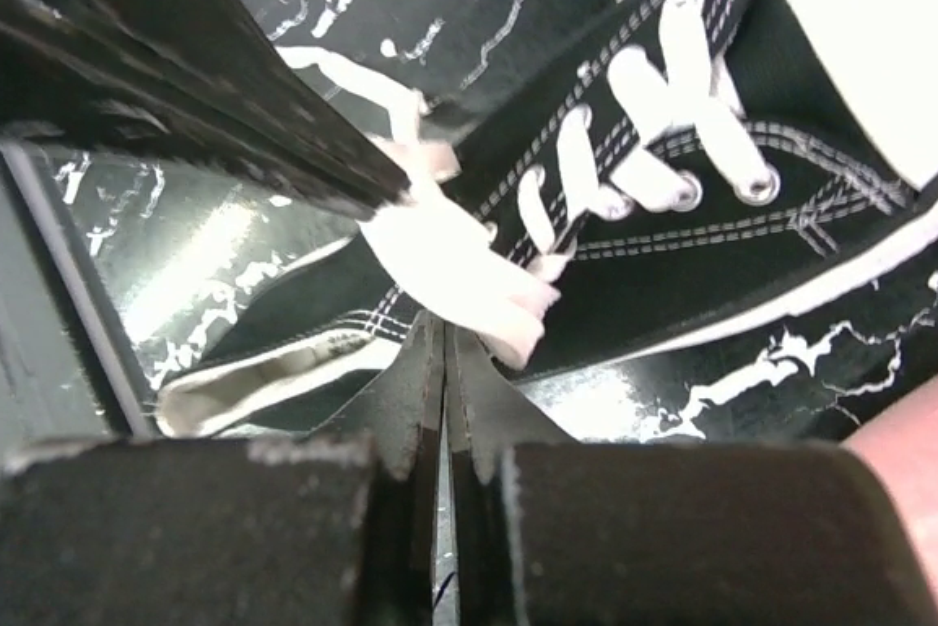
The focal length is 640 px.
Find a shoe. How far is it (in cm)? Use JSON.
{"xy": [768, 173], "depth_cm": 13.5}
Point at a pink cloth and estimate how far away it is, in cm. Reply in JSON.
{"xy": [912, 446], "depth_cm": 14.1}
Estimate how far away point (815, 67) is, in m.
0.128
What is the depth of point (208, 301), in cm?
28.2
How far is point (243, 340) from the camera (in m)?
0.195
